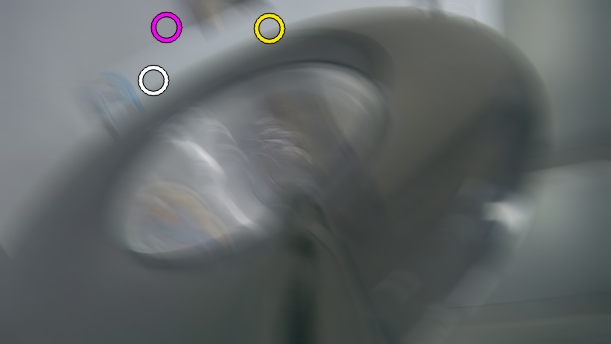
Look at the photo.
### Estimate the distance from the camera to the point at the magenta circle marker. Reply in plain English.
Looks like 16.4 inches.

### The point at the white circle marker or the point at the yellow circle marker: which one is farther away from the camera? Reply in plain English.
The point at the white circle marker is the more distant one.

